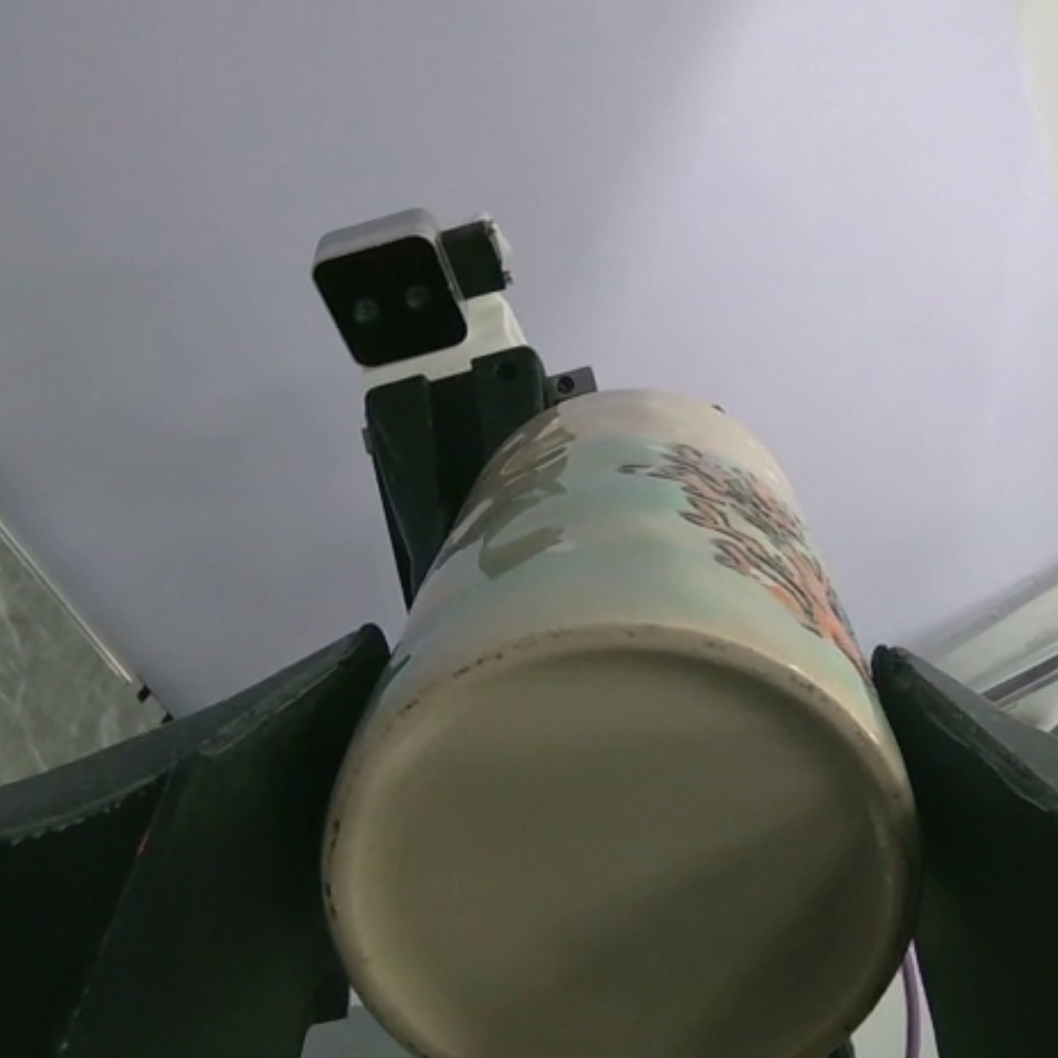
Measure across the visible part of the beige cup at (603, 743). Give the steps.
Physical size: about 6.1 cm
Edge pixels: (356, 743), (892, 743)
Size in pixels = 892 - 356 = 536 px
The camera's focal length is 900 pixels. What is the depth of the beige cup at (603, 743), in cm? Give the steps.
Depth = focal length * physical size / size in pixels = 900 * 6.1 / 536 = 10.2 cm
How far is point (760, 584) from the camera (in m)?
0.115
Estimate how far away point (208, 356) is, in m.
0.681
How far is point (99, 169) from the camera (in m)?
0.628
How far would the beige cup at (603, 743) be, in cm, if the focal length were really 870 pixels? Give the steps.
Depth = focal length * physical size / size in pixels = 870 * 6.1 / 536 = 9.9 cm
